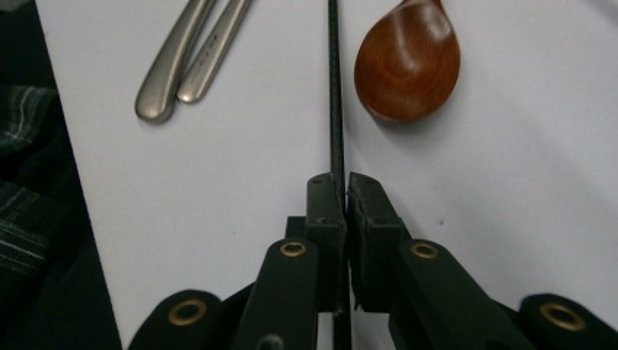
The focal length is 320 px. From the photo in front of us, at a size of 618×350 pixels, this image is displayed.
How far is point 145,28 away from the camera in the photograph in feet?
0.56

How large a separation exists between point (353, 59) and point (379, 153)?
49 mm

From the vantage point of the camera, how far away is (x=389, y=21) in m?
0.13

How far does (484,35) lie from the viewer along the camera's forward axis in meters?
0.14

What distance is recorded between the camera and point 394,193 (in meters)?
0.12

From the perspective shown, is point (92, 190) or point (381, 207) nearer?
point (381, 207)

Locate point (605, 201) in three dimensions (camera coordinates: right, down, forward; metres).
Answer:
(0.102, 0.009, 0.108)

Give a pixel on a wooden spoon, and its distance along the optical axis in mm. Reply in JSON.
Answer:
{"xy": [408, 61], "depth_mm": 121}

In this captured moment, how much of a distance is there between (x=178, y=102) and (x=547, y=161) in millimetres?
154

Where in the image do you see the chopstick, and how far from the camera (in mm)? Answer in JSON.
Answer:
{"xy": [335, 88], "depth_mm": 136}

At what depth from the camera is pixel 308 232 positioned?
0.07 meters

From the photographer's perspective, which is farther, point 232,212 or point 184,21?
point 184,21

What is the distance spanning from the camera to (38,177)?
225 mm

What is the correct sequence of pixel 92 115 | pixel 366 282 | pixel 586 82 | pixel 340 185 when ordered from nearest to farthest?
pixel 366 282
pixel 340 185
pixel 586 82
pixel 92 115

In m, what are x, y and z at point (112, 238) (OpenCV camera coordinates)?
(-0.077, 0.025, 0.124)

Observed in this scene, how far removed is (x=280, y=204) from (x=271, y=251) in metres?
0.06

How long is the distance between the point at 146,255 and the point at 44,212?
13.8 centimetres

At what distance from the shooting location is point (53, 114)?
0.802 feet

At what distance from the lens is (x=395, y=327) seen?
0.220ft
